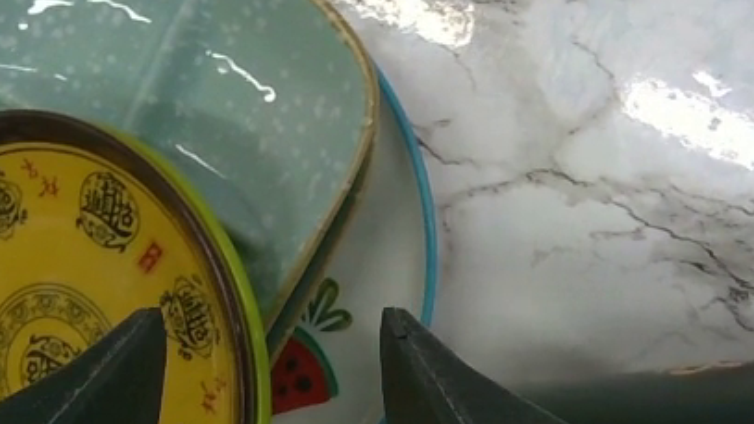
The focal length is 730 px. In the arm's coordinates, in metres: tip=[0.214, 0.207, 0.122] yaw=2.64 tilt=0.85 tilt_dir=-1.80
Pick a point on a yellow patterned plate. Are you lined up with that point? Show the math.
Yellow patterned plate: at (25, 230)
Where the gripper would land if lowered vertically: (365, 272)
Error right in the picture ≈ -0.095 m
Error up in the picture ≈ 0.017 m
Picture right, in the arm's axes = (cos(yaw), sin(yaw)) = (cos(2.64), sin(2.64)) = (-0.877, 0.481)
Picture up, in the arm's axes = (-sin(yaw), cos(yaw)) = (-0.481, -0.877)
Move = error right × picture right + error up × picture up = -0.095 × (-0.877, 0.481) + 0.017 × (-0.481, -0.877) = (0.075, -0.061) m
Goal = tip + move = (0.214, 0.207) + (0.075, -0.061) = (0.289, 0.146) m
Length of the move = √(0.075² + (-0.061)²) = 0.097 m
Lined up (within 0.02 m)? 0.097 ≥ 0.02, so no
